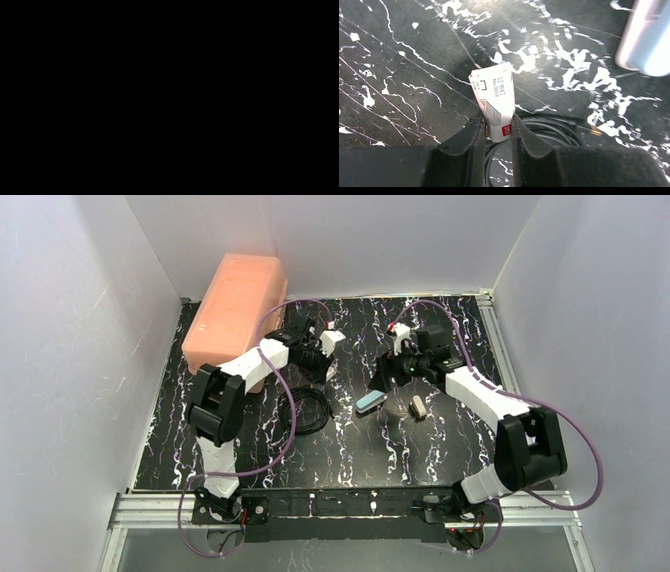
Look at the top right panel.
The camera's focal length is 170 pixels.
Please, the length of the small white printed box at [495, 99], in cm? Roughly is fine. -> Maybe 6 centimetres.
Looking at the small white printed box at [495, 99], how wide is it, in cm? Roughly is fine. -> Close to 3 centimetres.
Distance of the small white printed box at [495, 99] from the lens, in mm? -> Its depth is about 121 millimetres.
